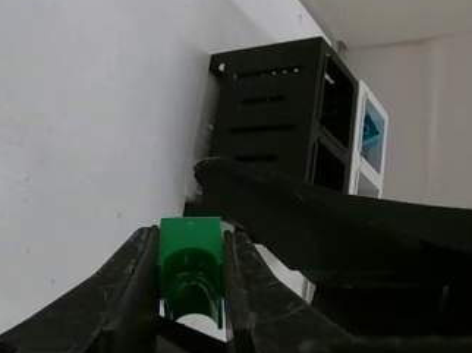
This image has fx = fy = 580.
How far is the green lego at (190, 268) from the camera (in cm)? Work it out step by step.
Real span ≈ 2.4 cm
Edge pixels: (190, 218), (190, 312)
Apparent span = 312 − 218 = 94 px
Depth = focal length × real span / apparent span = 580 × 2.4 / 94 = 14.8 cm
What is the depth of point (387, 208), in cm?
17.1
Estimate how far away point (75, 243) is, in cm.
46.3
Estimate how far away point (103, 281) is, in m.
0.105
